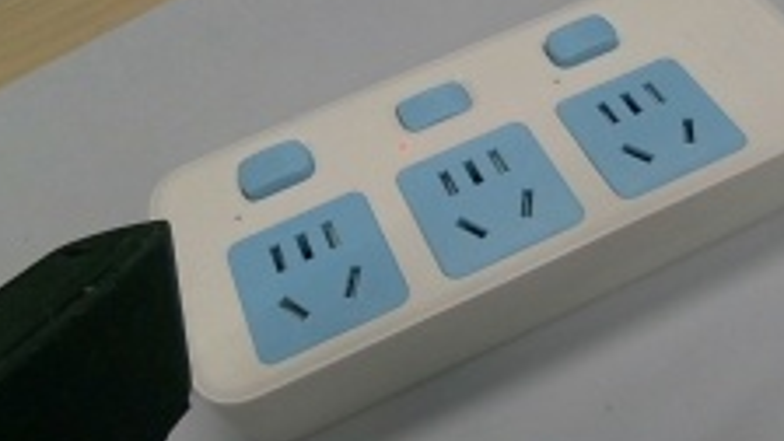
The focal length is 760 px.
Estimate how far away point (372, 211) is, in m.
0.175
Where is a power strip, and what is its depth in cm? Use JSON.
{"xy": [400, 229], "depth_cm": 17.1}
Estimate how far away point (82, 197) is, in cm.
22.7
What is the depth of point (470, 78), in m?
0.195
